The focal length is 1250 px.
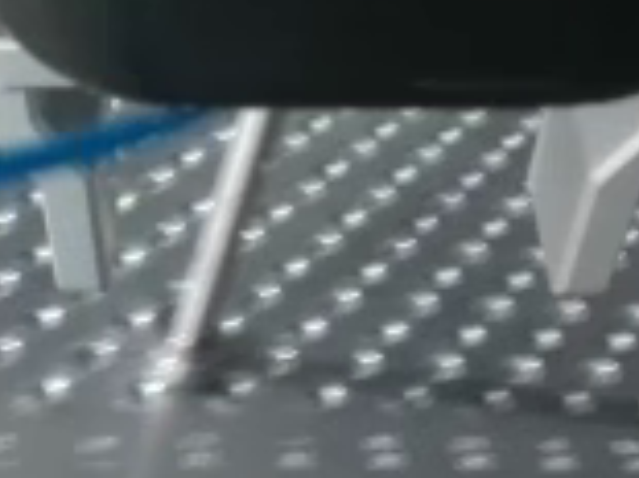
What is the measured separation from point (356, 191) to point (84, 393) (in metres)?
0.106

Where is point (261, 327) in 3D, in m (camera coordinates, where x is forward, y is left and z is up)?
(0.279, 0.013, -0.020)

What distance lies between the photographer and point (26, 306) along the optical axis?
26.3 cm

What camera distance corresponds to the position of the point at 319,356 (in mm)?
277

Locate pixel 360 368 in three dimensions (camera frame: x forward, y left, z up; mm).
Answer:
(281, -9, -29)

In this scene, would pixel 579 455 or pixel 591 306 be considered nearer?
pixel 579 455

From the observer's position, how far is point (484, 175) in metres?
0.351

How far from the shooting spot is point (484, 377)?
288mm

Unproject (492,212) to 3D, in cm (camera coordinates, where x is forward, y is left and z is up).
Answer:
(33.8, -4.6, 0.7)

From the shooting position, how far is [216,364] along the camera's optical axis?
26.6 centimetres

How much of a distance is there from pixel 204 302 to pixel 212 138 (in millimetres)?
87

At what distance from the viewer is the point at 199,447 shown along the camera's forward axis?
0.813 ft

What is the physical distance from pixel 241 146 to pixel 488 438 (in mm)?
90

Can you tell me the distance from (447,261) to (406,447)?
6.5cm

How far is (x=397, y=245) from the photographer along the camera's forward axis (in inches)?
12.50

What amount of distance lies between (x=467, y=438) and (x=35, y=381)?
0.092 meters

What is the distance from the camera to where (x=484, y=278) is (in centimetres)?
31.5

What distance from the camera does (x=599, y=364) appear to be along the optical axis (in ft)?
0.995

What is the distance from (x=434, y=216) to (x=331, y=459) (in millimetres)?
93
